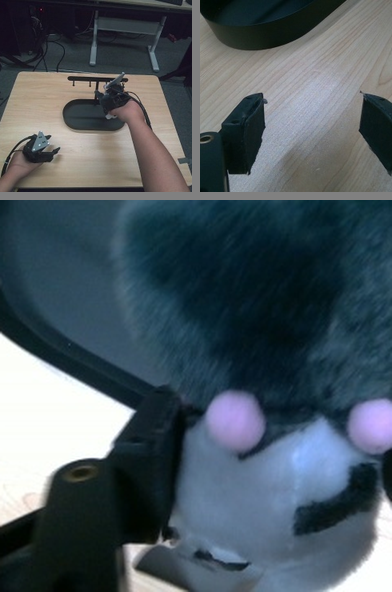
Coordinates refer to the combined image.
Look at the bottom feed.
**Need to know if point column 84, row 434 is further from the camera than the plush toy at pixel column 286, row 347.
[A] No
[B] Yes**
B

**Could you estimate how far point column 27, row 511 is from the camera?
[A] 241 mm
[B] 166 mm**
A

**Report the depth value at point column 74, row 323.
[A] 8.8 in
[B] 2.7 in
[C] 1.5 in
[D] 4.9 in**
A

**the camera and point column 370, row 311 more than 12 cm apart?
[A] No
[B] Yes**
A

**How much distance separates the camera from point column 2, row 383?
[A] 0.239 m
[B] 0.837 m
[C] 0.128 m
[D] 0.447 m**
A

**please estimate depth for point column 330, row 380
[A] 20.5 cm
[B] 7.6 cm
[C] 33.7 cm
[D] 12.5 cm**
B

